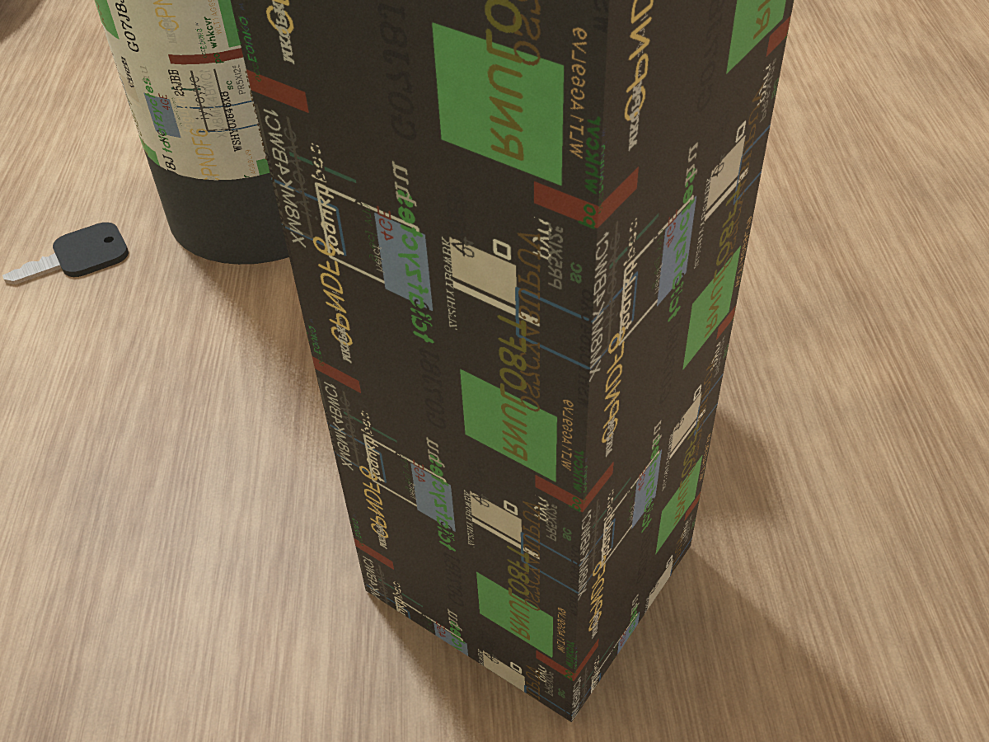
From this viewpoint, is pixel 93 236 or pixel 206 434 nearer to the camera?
pixel 206 434

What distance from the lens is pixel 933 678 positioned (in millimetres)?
273

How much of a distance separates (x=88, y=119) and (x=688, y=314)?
1.204ft

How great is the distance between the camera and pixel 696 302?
207 mm

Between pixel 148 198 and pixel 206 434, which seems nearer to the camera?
pixel 206 434

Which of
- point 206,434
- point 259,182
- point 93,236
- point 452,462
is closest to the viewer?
point 452,462

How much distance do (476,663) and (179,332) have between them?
0.172m

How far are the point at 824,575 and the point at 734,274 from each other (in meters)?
0.118

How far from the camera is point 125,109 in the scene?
48.0 cm

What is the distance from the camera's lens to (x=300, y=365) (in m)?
0.361

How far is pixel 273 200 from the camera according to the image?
382 mm

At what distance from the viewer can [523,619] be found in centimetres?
24.6

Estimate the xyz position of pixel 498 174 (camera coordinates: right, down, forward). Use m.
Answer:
(0.001, -0.030, 0.155)

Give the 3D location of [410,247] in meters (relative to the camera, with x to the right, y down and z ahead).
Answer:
(-0.015, -0.022, 0.180)

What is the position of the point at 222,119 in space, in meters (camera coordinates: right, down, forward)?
(-0.093, -0.086, 0.353)

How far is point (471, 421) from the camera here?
20.4 centimetres

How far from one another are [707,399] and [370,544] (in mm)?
96

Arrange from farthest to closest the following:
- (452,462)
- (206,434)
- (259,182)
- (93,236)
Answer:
(93,236), (259,182), (206,434), (452,462)

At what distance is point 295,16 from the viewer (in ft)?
0.524

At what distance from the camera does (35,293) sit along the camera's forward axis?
0.392 metres

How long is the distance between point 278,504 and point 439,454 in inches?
4.59

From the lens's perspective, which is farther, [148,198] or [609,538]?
[148,198]

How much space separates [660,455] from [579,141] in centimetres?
10.7
